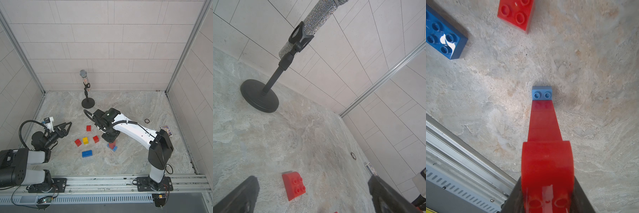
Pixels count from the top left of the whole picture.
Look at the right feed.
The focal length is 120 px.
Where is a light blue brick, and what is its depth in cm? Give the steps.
Location: (541, 93)
Edges: (531, 93), (552, 93)
Size in the image = 552 − 531 = 21 px
Physical size ≈ 3.0 cm
Depth = focal length × physical size ÷ size in the image = 120 × 3.0 ÷ 21 = 17.1 cm
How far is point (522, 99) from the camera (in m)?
0.201
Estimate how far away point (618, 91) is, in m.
0.206
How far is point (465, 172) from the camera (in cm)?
26.6
